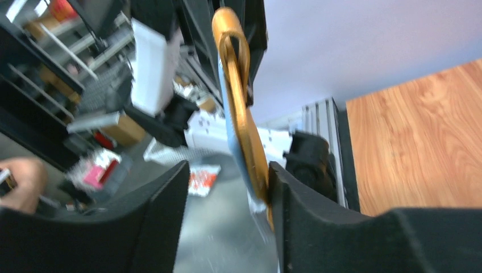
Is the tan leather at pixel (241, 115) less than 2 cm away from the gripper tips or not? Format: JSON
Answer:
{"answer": false}
